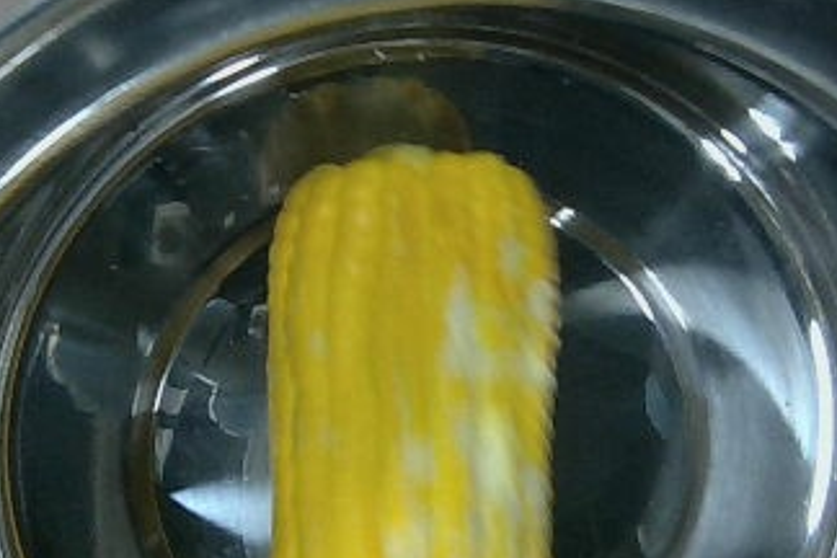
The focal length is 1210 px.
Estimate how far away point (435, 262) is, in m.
0.205
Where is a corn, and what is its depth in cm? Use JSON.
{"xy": [412, 254], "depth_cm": 20.5}
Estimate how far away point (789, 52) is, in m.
0.182
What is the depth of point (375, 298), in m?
0.203
